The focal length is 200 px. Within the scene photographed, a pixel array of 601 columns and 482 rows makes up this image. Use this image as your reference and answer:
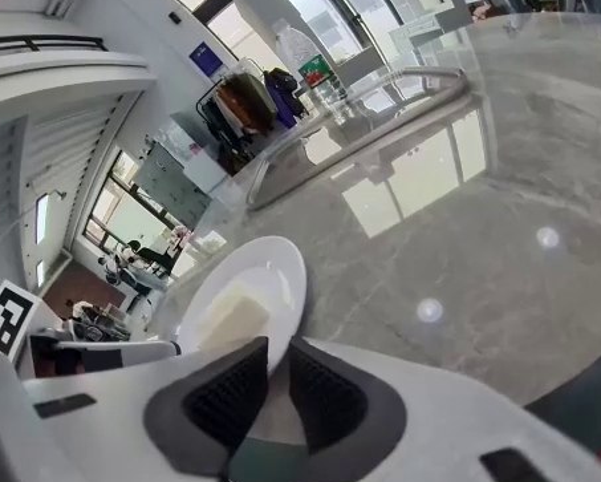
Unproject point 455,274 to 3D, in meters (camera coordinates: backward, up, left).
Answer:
(-0.086, -0.016, -0.076)

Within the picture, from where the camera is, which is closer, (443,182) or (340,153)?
(443,182)

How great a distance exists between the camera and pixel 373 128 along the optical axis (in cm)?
22.9

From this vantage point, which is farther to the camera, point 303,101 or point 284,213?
point 303,101

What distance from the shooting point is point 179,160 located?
2.44m

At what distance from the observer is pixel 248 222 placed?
0.28 metres

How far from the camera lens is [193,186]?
2727mm

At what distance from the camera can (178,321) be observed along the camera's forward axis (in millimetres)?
222

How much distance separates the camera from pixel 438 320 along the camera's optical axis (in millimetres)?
79

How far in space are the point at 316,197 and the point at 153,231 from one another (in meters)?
4.93

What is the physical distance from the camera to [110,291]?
13.079 feet

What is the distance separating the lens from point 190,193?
2.79 m

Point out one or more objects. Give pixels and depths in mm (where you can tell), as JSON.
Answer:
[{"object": "food", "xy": [226, 314]}, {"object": "plate", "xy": [256, 271], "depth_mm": 169}]

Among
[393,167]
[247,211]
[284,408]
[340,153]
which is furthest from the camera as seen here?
[247,211]

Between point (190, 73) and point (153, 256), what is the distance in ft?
8.94

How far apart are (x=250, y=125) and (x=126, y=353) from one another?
268.8cm

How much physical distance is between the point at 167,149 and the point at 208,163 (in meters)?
0.68

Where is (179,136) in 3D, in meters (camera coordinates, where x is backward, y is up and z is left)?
(-2.240, 1.451, 1.629)
